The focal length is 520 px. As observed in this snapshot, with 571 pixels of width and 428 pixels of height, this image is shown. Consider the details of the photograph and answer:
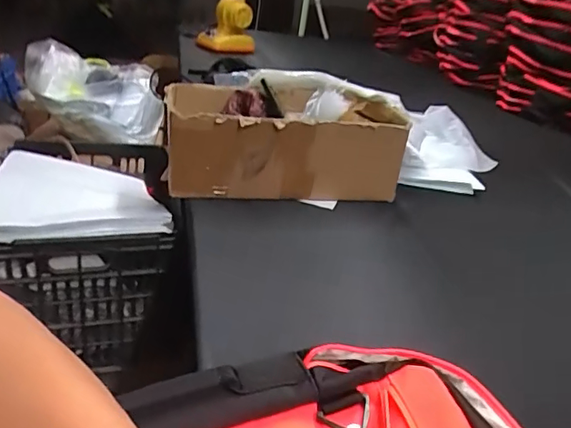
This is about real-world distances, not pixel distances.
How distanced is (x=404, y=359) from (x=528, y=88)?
1.462 metres

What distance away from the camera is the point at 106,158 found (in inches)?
46.90

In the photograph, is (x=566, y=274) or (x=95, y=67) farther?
(x=95, y=67)

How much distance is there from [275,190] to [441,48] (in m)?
1.448

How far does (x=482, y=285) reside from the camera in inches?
28.47

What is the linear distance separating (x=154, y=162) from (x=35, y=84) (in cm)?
44.8

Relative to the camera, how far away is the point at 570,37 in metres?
1.594

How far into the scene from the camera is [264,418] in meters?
0.449

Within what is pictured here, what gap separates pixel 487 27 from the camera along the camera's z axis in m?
1.915

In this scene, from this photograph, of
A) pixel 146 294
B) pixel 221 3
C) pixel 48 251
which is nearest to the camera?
pixel 48 251

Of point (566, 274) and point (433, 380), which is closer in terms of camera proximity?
point (433, 380)

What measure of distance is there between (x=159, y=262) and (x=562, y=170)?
83.6 cm

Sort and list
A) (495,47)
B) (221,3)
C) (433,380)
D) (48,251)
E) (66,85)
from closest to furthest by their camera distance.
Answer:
(433,380)
(48,251)
(66,85)
(495,47)
(221,3)

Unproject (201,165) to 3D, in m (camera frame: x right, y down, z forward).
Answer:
(-0.134, -0.078, 0.827)

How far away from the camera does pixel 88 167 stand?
3.495 ft

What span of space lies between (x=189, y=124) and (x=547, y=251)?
0.553 meters

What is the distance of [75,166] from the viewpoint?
1.050 m

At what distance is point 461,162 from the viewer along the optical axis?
1.169m

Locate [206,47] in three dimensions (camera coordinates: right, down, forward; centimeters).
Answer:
(-31.2, -66.0, 204.8)

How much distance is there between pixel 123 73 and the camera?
4.869ft

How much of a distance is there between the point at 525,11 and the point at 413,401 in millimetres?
1541

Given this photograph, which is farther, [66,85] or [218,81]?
[66,85]

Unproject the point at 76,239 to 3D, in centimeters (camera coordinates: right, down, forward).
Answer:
(-32.9, 4.0, 80.8)
